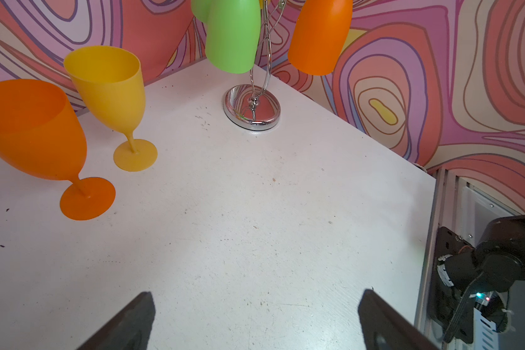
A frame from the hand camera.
In the image, which direction should the yellow goblet near [103, 68] be nudged to increase its distance from the orange goblet near [17, 114], right or left? Answer: right
If the two vertical halves of the frame changed places, would the yellow goblet near [103, 68] be found to the left of the centre line? Answer: no
